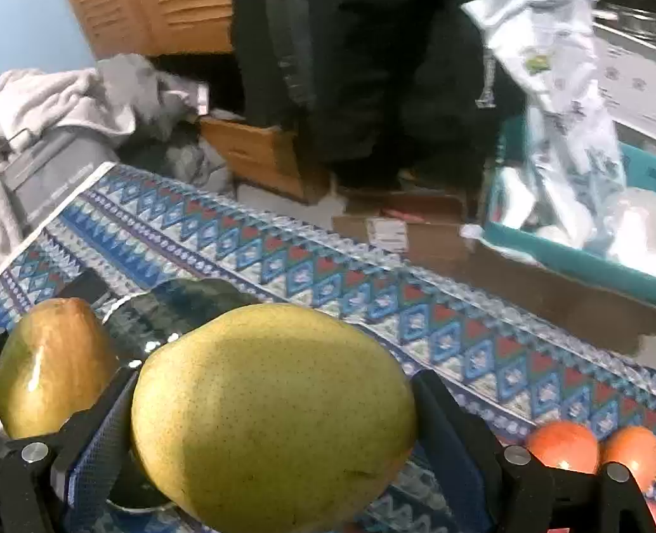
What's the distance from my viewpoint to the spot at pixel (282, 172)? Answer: Roughly 94.6 centimeters.
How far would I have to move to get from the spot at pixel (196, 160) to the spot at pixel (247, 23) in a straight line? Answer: 48.0 centimeters
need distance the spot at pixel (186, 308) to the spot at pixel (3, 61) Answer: About 107.9 centimeters.
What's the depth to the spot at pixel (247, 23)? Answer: Roughly 55.8 centimeters.
